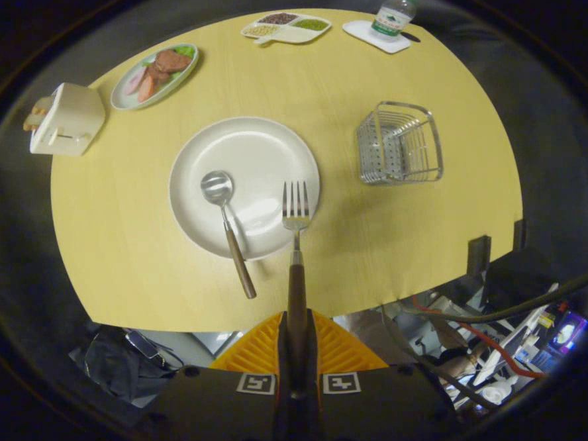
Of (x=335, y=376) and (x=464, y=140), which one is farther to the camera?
(x=464, y=140)

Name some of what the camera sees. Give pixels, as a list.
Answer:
- wire cutlery holder [399, 144]
- fork [295, 253]

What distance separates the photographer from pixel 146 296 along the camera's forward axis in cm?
30.6

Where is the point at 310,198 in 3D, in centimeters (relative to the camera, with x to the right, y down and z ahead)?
(2.0, -3.1, 27.0)

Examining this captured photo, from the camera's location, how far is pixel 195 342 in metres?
0.597

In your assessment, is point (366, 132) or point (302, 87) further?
point (302, 87)

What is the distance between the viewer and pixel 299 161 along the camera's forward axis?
0.272m

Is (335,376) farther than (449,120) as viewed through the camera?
No

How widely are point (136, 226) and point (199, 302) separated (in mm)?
181

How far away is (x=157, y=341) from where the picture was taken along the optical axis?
0.603 metres

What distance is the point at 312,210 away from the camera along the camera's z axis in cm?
26.7

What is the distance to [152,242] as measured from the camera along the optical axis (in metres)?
0.297

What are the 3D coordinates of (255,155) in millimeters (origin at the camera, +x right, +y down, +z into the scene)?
(-52, -101, 279)

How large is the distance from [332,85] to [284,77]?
0.258 feet

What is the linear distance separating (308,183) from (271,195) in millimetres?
52

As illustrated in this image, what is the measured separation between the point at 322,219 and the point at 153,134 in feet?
1.055

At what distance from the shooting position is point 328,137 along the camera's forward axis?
11.25 inches

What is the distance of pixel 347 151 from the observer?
0.287 metres
